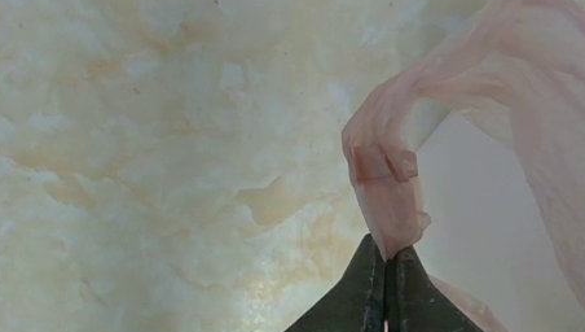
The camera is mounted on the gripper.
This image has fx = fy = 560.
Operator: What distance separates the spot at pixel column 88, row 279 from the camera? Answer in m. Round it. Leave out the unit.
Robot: 0.35
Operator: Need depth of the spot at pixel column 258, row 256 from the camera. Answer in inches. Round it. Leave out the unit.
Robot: 14
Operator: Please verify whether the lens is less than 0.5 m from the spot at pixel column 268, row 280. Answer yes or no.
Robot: yes
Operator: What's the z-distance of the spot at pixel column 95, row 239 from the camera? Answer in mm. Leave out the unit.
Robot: 347
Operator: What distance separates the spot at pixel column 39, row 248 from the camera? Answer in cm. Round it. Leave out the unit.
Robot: 34
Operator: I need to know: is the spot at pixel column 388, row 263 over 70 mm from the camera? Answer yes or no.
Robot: yes
